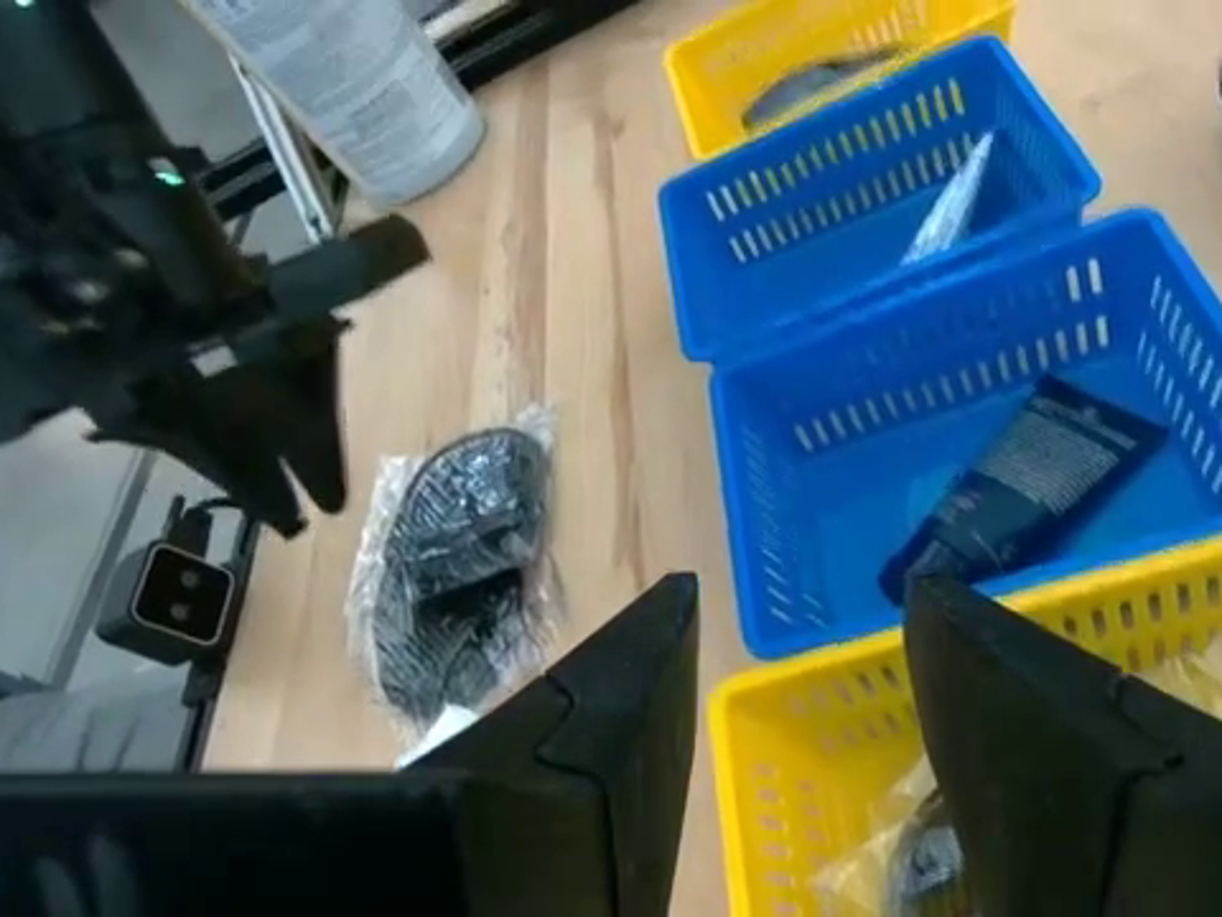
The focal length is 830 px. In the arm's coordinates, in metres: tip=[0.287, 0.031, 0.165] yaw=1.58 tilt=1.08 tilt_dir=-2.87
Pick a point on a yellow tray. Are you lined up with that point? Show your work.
Yellow tray: at (813, 727)
Spot straight below the gripper: (1009, 858)
Gap right in the image ≈ -0.043 m
Gap up in the image ≈ 0.032 m
Image right, in the arm's axes = (cos(yaw), sin(yaw)) = (cos(1.58), sin(1.58)) = (-0.009, 1.000)
Image up, in the arm's axes = (-sin(yaw), cos(yaw)) = (-1.000, -0.009)
Move = gap right × image right + gap up × image up = -0.043 × (-0.009, 1.000) + 0.032 × (-1.000, -0.009) = (-0.032, -0.043) m
Goal = tip + move = (0.287, 0.031) + (-0.032, -0.043) = (0.255, -0.012) m
Distance to move = √((-0.032)² + (-0.043)²) = 0.054 m
Lined up (within 0.02 m)? 0.054 ≥ 0.02, so no
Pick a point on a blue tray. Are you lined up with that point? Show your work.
Blue tray: at (793, 217)
Spot straight below the gripper: (1009, 858)
Gap right in the image ≈ -0.037 m
Gap up in the image ≈ 0.270 m
Image right, in the arm's axes = (cos(yaw), sin(yaw)) = (cos(1.58), sin(1.58)) = (-0.009, 1.000)
Image up, in the arm's axes = (-sin(yaw), cos(yaw)) = (-1.000, -0.009)
Move = gap right × image right + gap up × image up = -0.037 × (-0.009, 1.000) + 0.270 × (-1.000, -0.009) = (-0.270, -0.039) m
Goal = tip + move = (0.287, 0.031) + (-0.270, -0.039) = (0.017, -0.008) m
Distance to move = √((-0.270)² + (-0.039)²) = 0.273 m
Lined up (within 0.02 m)? 0.273 ≥ 0.02, so no
